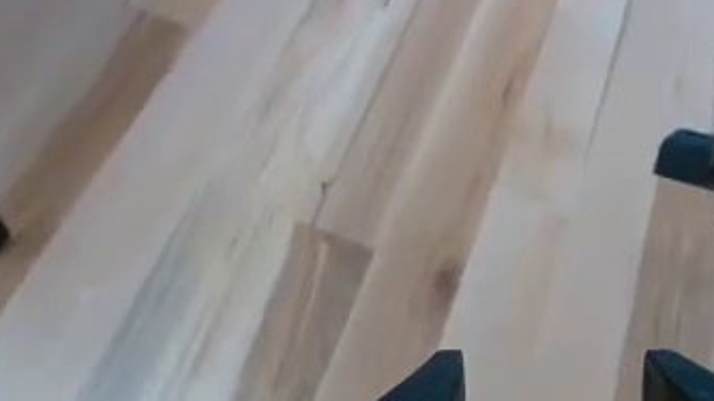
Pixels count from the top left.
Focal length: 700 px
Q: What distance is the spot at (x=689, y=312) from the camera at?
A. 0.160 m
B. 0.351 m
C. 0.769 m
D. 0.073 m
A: B
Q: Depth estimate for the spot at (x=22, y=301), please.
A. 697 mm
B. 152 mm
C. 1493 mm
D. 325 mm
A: D
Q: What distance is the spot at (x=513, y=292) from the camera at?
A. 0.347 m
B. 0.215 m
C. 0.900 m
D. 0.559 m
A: A
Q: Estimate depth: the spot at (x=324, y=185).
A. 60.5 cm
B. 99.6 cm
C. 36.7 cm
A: C
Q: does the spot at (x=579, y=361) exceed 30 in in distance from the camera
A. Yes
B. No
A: B
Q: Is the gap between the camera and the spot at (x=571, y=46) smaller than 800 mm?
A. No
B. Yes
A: B
